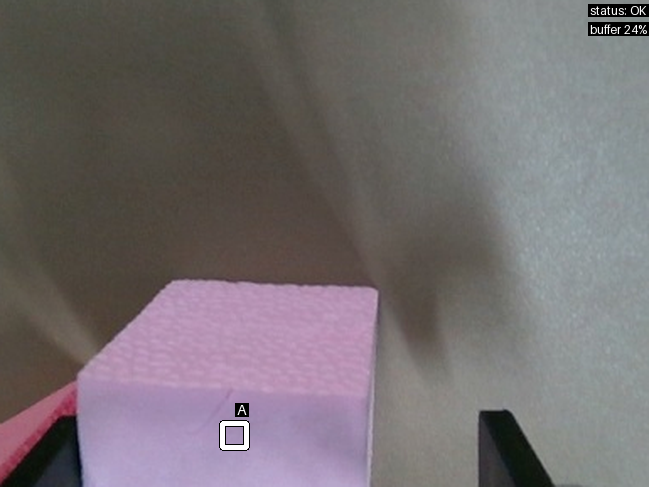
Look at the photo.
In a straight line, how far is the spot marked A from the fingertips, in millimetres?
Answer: 42
